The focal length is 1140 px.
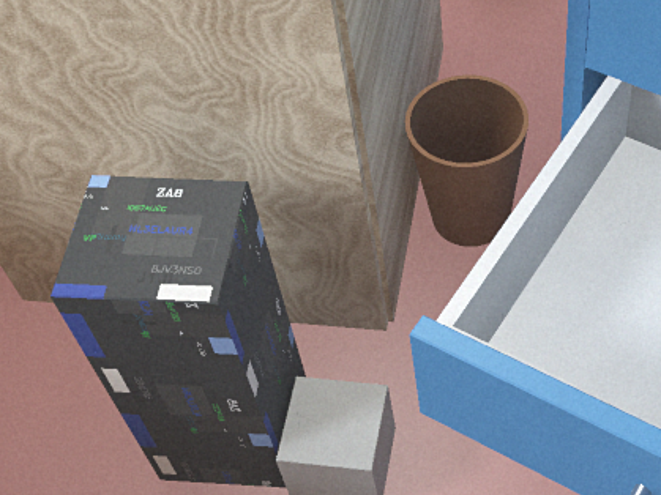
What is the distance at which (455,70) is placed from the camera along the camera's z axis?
2.796 feet

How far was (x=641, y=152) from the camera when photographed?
0.65 meters

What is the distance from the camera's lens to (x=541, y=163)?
0.79 metres

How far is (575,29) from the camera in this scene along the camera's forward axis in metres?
0.57

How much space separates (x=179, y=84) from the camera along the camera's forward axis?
0.57 m

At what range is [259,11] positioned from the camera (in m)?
0.52

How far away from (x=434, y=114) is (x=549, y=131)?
0.388ft

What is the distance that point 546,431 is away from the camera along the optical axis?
50.3 cm

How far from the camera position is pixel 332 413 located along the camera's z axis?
0.64m

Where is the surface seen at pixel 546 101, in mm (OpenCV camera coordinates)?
(157, -106, 823)

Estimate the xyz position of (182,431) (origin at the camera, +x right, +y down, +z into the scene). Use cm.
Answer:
(-7.9, 9.9, 62.4)

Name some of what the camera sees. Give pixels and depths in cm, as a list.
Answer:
- cup (466, 136): 74.9 cm
- block (336, 442): 62.4 cm
- box (183, 323): 53.1 cm
